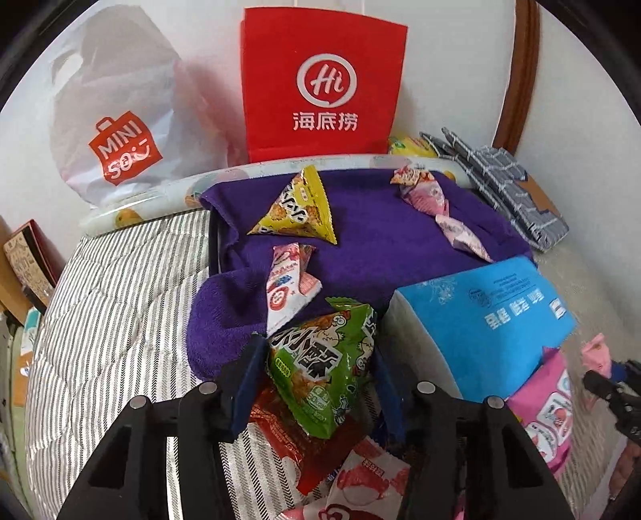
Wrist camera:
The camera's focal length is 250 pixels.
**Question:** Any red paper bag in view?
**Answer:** yes

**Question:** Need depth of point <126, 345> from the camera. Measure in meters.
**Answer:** 0.152 m

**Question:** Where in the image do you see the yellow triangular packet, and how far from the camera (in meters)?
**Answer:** <298, 211>, 0.211 m

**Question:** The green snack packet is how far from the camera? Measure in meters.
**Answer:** 0.099 m

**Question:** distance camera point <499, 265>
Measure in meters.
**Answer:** 0.145 m

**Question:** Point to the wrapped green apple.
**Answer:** no wrapped green apple in this image

